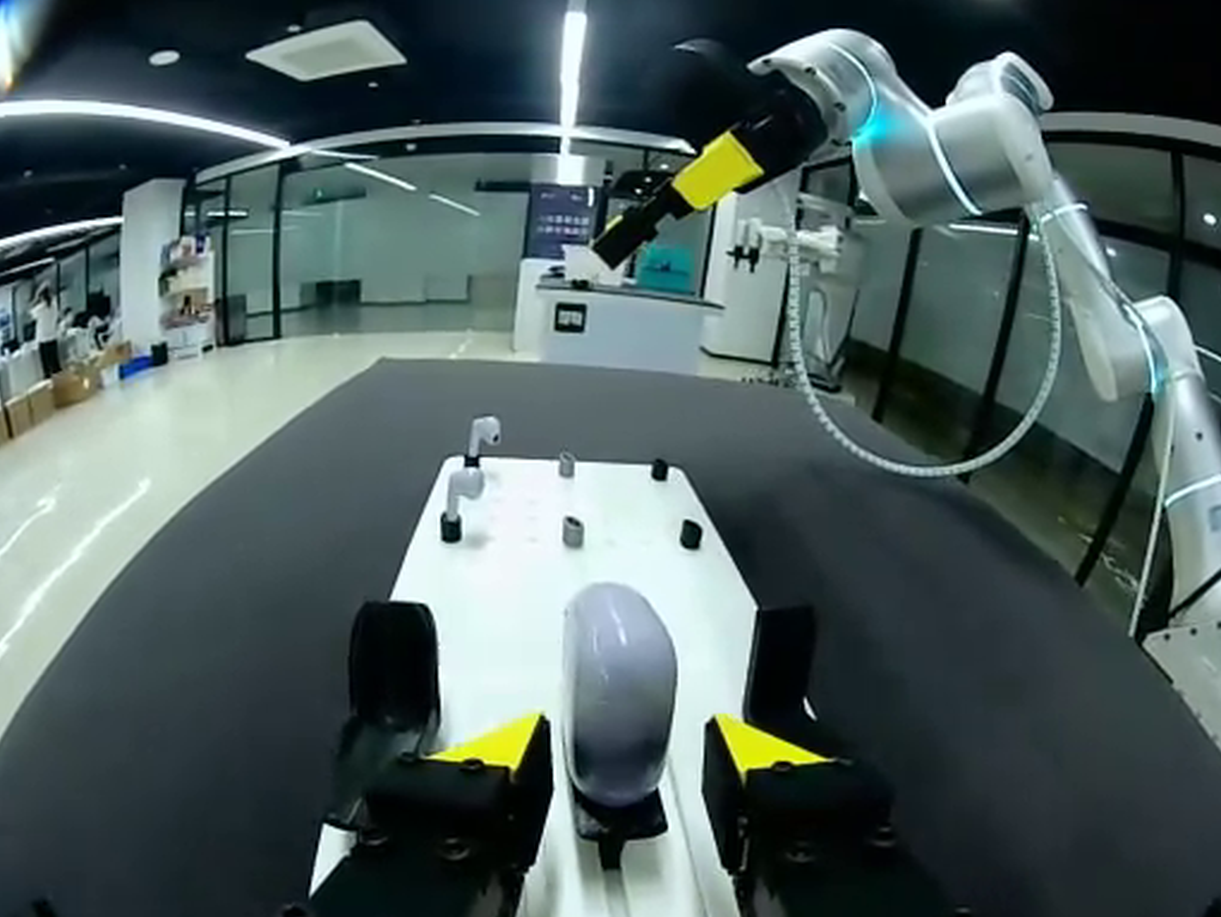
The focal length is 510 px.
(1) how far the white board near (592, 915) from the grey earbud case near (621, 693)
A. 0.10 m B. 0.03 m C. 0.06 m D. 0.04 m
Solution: C
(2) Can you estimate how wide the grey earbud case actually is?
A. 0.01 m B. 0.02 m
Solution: B
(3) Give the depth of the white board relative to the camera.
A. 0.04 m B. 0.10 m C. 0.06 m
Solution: B
